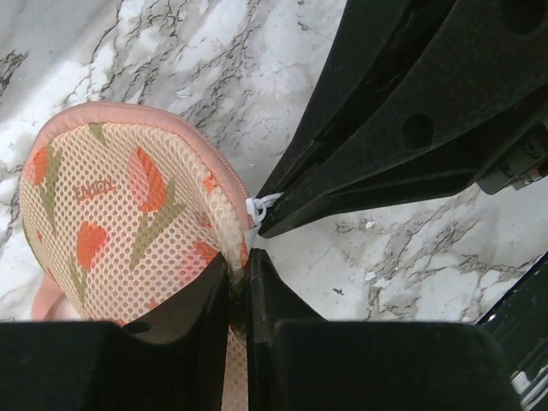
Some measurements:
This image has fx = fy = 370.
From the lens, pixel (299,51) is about 0.270 m away.
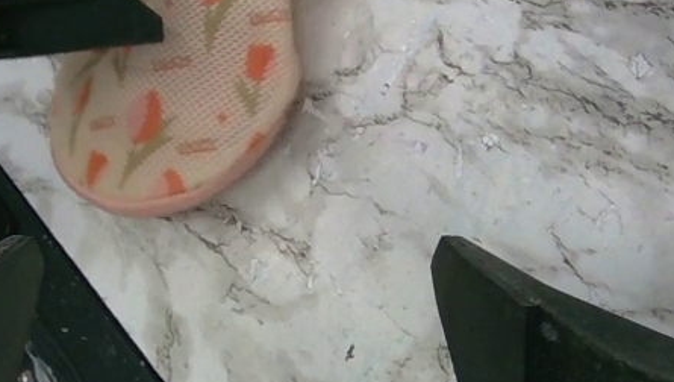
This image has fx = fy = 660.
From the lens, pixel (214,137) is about 0.324 m away.
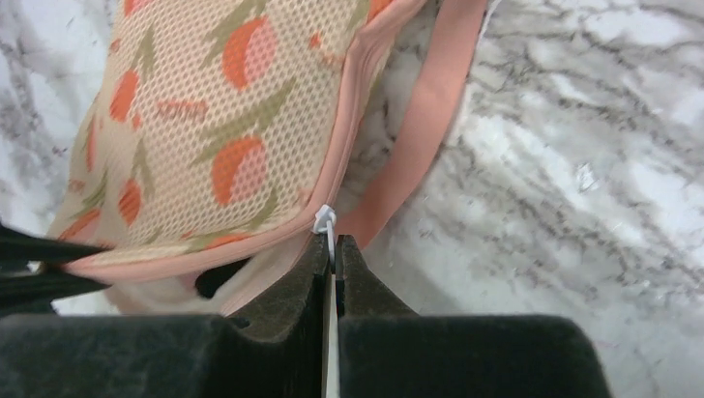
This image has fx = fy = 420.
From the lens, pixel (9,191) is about 0.297 m away.
